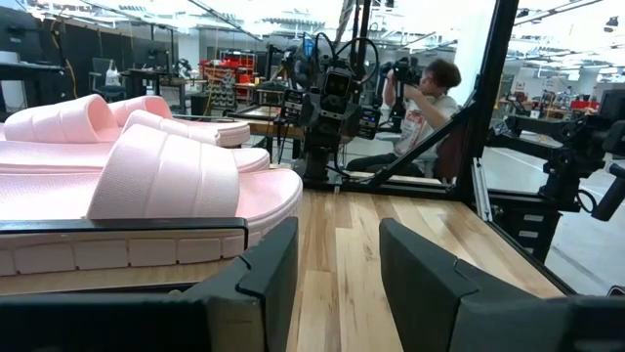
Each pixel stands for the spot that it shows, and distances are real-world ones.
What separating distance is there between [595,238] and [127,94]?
6066 mm

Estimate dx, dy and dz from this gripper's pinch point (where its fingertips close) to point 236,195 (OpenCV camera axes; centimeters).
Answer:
(-5.5, -1.0, 7.2)

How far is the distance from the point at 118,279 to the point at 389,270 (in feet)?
0.489

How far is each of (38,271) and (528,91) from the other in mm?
5398

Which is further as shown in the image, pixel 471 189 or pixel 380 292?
pixel 471 189

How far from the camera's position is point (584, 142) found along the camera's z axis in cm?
72.1

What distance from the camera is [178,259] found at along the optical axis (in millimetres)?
173

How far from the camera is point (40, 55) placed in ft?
11.899

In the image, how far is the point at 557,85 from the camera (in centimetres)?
421.2

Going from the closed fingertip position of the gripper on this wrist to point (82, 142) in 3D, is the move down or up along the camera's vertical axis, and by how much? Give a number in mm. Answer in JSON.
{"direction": "up", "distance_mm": 55}

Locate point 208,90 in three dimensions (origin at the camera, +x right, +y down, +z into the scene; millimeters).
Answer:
(-1786, -1482, 5311)

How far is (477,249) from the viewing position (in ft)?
1.801

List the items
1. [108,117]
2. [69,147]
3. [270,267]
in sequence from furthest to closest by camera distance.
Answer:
[108,117], [69,147], [270,267]

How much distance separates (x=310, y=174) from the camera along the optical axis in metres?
0.791

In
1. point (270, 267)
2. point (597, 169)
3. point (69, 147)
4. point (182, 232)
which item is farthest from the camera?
point (597, 169)

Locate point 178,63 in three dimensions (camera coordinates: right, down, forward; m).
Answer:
(-2.083, -1.762, 4.804)

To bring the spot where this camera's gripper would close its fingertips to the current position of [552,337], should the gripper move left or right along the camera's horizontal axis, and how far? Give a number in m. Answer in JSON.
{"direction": "right", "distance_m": 0.017}

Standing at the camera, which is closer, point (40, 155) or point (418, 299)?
point (418, 299)

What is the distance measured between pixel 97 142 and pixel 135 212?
0.684ft

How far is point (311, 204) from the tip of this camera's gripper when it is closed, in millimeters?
574

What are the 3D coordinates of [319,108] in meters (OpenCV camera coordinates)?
(0.011, -0.153, 0.687)

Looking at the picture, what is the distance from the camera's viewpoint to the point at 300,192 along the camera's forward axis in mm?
229

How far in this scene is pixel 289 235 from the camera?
0.297 feet

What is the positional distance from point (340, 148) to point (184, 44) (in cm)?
488.6

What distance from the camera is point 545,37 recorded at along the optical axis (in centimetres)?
424.4

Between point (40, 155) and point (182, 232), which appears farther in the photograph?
point (40, 155)

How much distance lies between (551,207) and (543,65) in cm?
463.0
